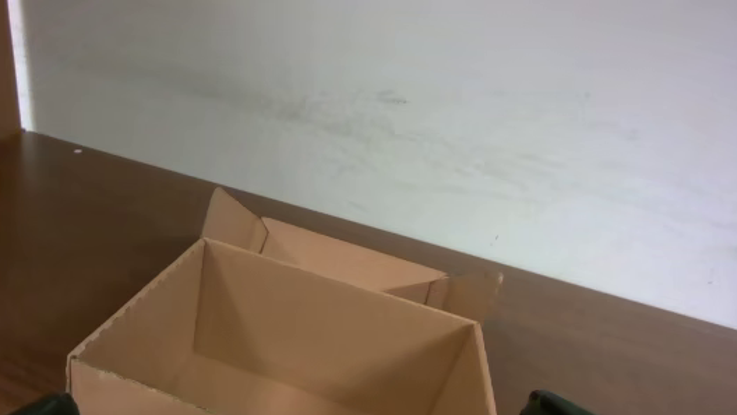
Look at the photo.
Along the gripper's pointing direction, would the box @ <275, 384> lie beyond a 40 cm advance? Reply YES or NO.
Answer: NO
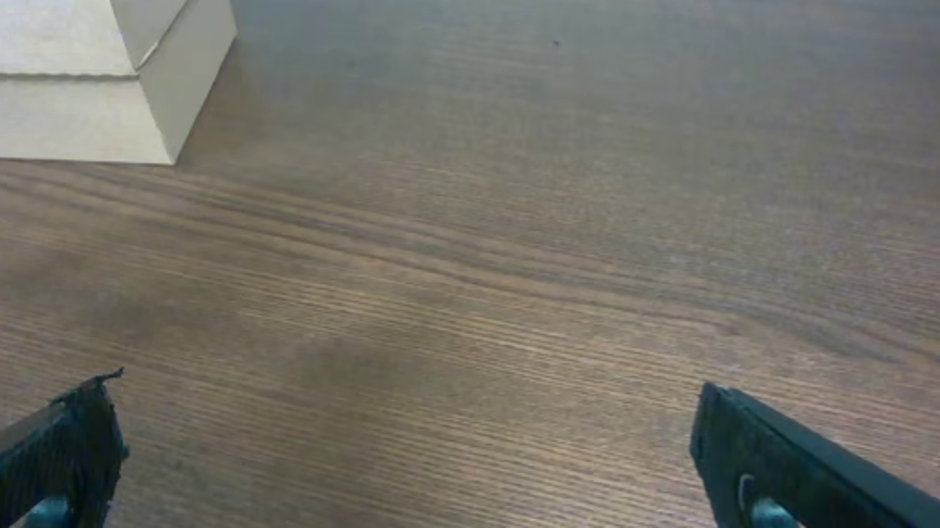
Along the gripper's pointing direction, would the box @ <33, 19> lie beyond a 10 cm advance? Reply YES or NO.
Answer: YES
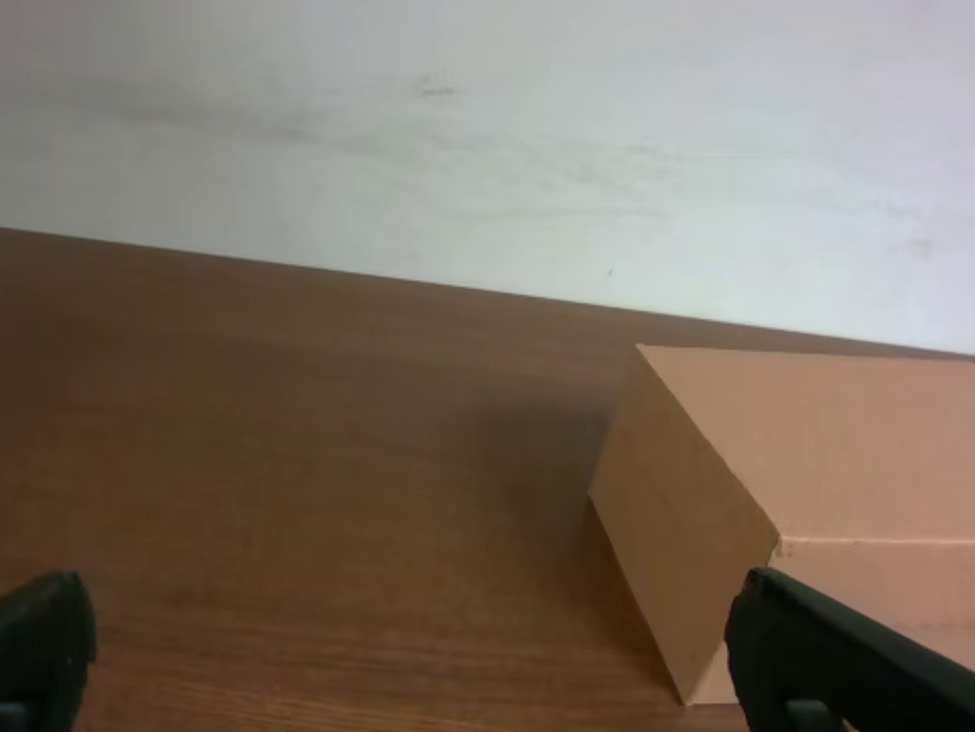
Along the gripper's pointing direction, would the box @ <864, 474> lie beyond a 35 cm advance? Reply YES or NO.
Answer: NO
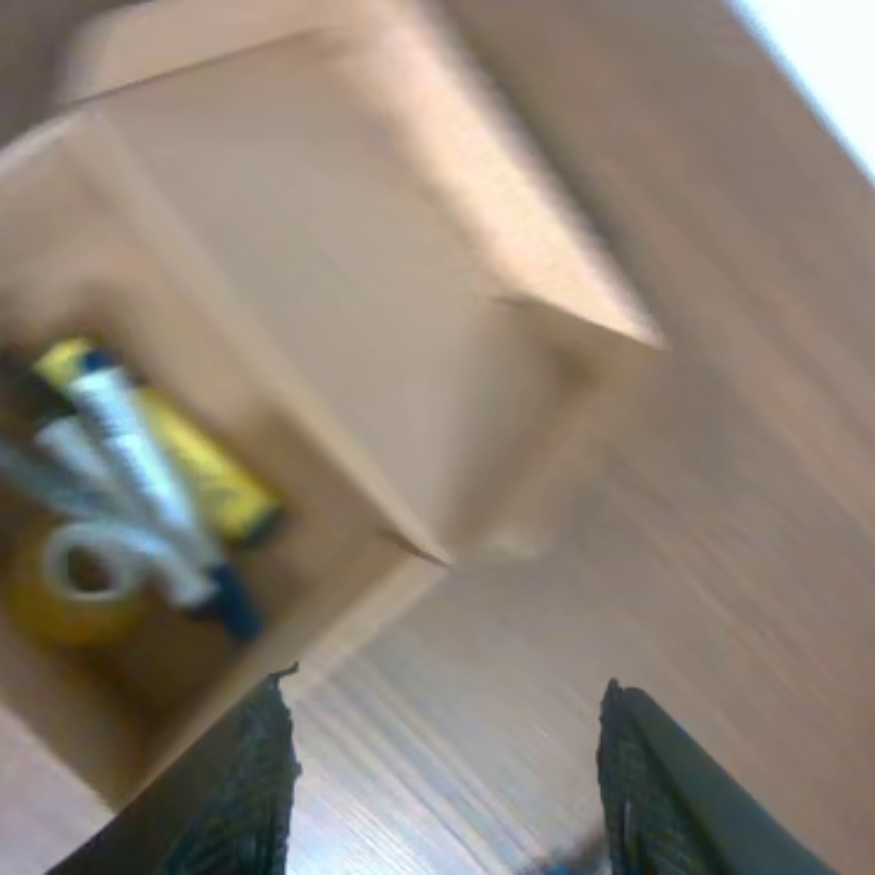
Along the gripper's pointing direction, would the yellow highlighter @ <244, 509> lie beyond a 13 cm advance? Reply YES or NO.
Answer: YES
